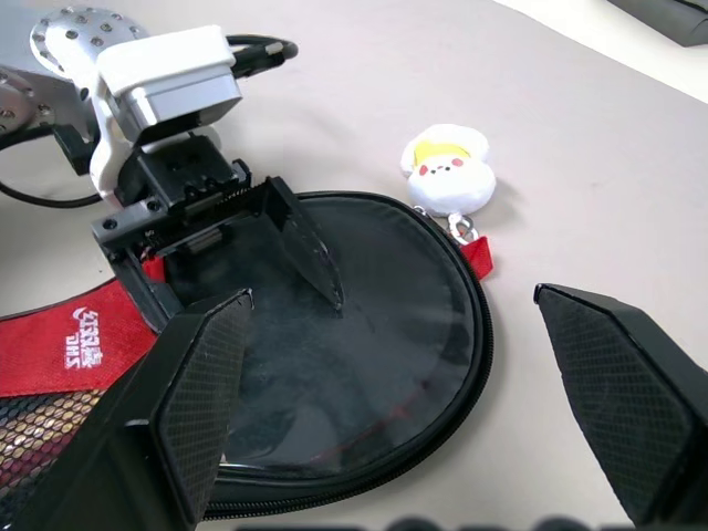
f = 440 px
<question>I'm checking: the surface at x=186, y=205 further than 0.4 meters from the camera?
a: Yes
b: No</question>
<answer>b</answer>
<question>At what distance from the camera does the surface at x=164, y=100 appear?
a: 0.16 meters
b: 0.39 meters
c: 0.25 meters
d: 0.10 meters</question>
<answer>a</answer>
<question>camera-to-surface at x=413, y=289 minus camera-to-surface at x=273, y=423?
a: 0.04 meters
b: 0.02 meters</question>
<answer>a</answer>
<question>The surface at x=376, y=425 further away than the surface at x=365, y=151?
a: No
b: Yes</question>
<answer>a</answer>
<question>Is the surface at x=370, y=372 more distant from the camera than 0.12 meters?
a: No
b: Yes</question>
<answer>b</answer>
